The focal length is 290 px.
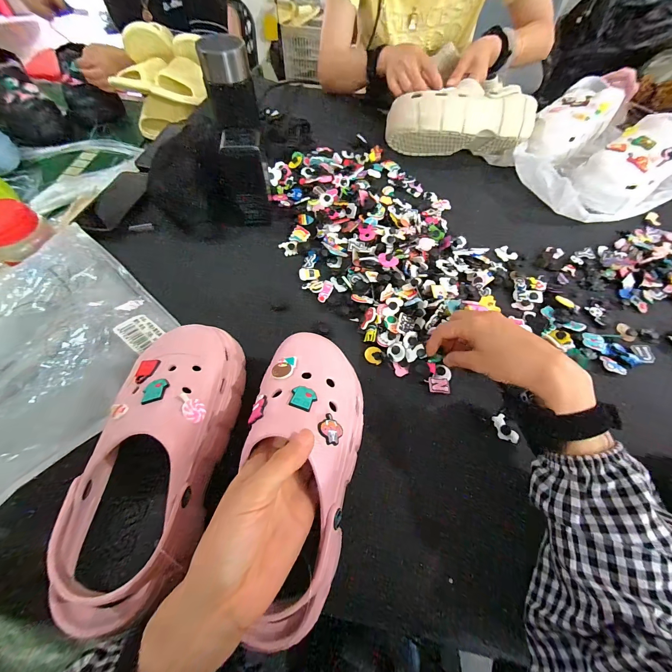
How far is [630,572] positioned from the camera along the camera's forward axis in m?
0.220

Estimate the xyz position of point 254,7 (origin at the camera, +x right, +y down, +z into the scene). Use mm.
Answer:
(-443, -1782, 1593)

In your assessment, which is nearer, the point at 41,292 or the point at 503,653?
the point at 503,653

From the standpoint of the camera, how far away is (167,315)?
15.22 inches

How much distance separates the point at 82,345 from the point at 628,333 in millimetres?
710

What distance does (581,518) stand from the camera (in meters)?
0.230

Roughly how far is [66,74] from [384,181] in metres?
0.857

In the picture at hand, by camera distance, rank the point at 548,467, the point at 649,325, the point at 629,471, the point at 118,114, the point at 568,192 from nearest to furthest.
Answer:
the point at 629,471 < the point at 548,467 < the point at 649,325 < the point at 568,192 < the point at 118,114

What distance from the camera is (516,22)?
64.7 centimetres

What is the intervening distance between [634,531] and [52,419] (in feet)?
1.715

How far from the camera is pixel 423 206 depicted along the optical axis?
0.521m

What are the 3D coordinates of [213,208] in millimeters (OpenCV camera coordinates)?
(-203, -211, 486)

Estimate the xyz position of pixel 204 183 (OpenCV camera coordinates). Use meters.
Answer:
(-0.216, -0.251, 0.482)

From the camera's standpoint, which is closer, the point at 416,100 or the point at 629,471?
the point at 629,471

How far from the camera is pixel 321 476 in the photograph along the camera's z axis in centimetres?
23.0

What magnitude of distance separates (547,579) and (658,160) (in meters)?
0.645

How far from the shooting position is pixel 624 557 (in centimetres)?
22.3

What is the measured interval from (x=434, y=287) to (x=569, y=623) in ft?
1.156

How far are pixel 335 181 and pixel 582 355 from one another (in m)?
0.471

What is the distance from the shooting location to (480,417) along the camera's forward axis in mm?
356

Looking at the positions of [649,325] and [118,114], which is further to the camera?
[118,114]

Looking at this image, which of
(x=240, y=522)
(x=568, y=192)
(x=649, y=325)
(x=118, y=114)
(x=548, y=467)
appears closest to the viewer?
(x=240, y=522)

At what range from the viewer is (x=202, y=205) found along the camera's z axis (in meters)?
0.485
